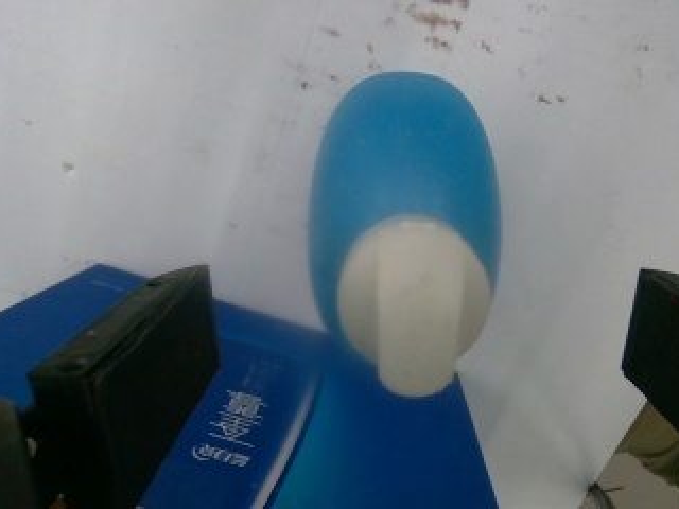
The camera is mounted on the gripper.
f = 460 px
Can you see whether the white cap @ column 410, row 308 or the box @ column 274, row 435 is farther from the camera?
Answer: the box
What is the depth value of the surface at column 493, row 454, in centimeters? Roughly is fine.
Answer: about 34 cm
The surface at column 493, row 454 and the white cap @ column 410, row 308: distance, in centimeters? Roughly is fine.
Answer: about 30 cm
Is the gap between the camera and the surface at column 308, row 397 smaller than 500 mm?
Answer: yep
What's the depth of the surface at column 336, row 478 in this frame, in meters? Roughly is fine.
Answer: about 0.19 m
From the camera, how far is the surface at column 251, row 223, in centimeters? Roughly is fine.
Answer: about 29 cm
